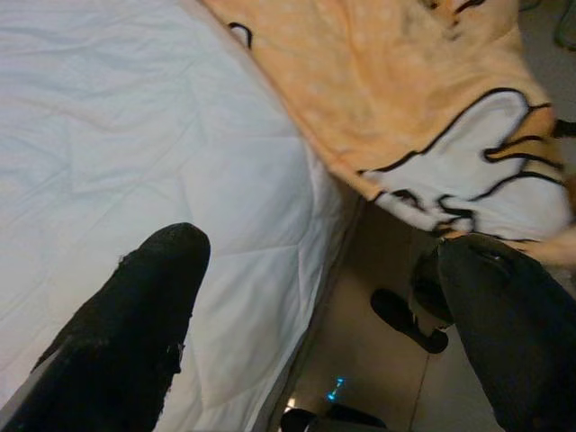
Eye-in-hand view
camera range to the spot at pixel (515, 49) (millimetres) ... 376
farther of the spot at pixel (89, 229) and the spot at pixel (31, 57) ... spot at pixel (31, 57)
the white sheet located at (109, 135) depth value (millimetres) ... 341
